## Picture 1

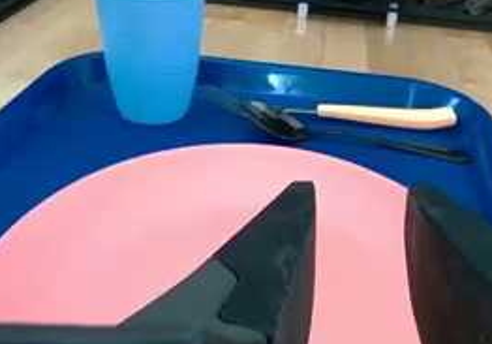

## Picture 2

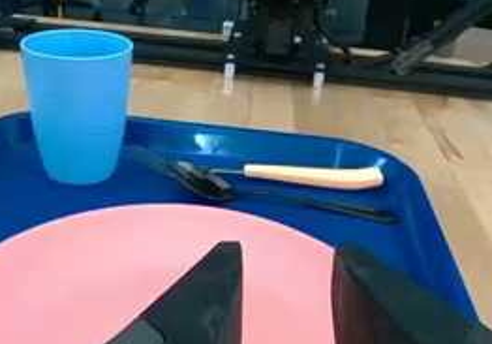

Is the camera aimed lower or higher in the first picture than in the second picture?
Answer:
Lower.
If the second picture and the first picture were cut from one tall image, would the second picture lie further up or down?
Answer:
Up.
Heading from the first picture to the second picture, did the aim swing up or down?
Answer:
Up.
